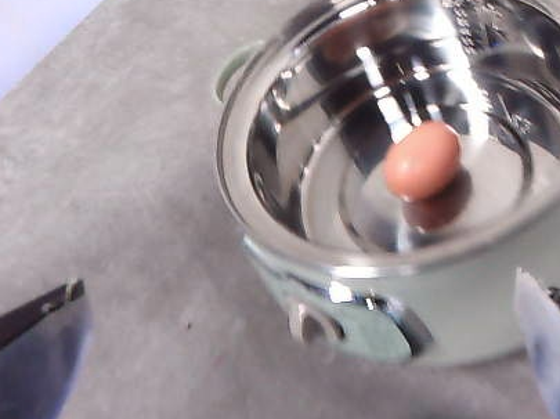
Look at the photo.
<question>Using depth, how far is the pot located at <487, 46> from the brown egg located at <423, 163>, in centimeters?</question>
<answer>9.9 cm</answer>
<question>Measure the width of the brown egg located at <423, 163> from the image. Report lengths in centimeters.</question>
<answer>5.4 cm</answer>
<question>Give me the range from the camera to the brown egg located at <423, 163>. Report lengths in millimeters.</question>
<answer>388 mm</answer>
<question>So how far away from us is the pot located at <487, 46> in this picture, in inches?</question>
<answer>16.6 in</answer>
